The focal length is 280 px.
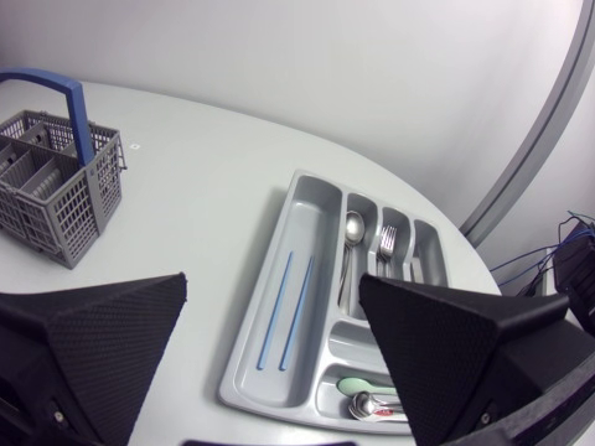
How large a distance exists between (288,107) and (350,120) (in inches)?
6.49

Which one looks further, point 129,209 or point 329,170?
point 329,170

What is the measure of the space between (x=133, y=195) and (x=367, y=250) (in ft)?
1.21

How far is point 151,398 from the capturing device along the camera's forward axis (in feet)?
0.69

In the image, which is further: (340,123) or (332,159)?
(340,123)

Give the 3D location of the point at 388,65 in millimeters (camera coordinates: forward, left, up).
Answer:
(582, -228, 378)

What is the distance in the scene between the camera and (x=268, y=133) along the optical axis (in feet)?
2.09

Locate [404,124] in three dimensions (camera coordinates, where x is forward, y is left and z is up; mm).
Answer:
(684, -291, 259)

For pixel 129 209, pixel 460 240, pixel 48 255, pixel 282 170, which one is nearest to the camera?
pixel 48 255

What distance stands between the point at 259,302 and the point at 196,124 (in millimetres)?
457

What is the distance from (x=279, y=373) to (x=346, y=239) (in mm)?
232

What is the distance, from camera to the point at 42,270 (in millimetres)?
239

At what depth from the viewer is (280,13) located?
0.51 metres

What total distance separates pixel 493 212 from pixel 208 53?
79.1 cm

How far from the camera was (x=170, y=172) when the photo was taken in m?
0.44

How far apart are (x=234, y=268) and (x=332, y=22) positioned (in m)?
0.57

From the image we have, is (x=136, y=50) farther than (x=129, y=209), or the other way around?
(x=136, y=50)

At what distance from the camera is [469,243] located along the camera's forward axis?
615mm

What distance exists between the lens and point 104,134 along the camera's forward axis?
296 millimetres

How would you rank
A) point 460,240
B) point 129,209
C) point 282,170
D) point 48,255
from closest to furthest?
1. point 48,255
2. point 129,209
3. point 282,170
4. point 460,240

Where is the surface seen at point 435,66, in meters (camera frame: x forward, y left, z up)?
(0.564, -0.354, 0.383)

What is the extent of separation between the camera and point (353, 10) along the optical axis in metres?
0.50

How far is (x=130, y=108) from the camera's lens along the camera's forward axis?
548mm
